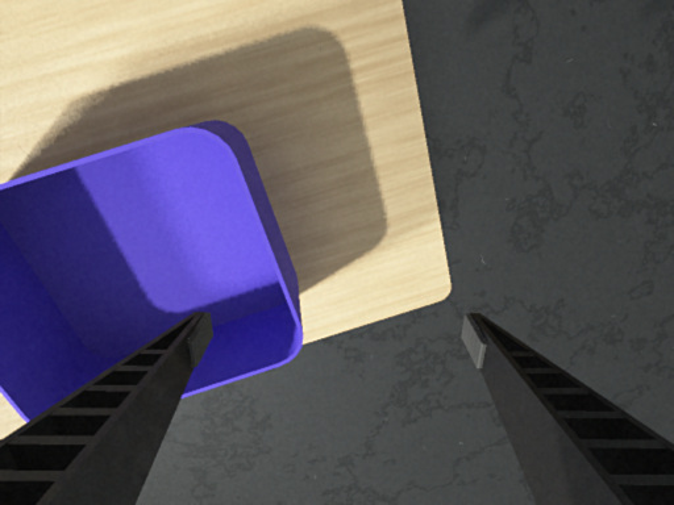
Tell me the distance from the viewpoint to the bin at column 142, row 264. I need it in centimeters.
~25.4 centimeters
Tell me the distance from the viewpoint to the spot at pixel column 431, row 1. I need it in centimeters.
~22.4 centimeters
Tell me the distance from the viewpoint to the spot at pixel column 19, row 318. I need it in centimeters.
~22.3 centimeters
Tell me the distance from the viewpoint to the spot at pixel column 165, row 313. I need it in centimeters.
~26.9 centimeters
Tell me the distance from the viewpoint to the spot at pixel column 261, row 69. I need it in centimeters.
~22.4 centimeters
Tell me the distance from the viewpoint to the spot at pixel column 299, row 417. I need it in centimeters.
~32.4 centimeters
